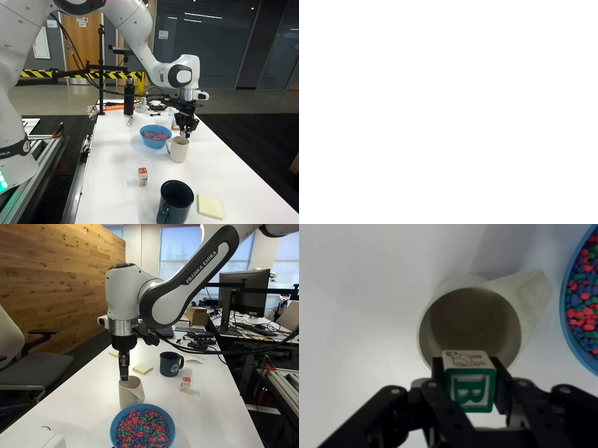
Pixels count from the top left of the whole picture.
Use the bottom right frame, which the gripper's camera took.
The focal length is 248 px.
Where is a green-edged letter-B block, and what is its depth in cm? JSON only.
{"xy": [471, 391], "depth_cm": 15.0}
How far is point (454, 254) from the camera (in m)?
0.258
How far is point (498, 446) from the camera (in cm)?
8.8
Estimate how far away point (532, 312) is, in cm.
17.4
